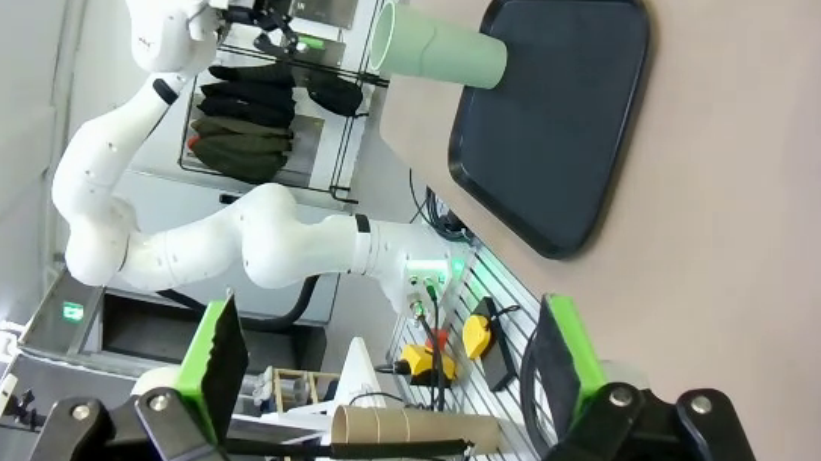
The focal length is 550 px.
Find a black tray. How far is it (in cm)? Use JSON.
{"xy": [535, 147], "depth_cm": 57.6}
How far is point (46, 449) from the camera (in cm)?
8.0
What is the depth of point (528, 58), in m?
0.621
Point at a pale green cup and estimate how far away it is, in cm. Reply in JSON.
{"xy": [412, 44], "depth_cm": 62.2}
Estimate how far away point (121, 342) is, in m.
4.738
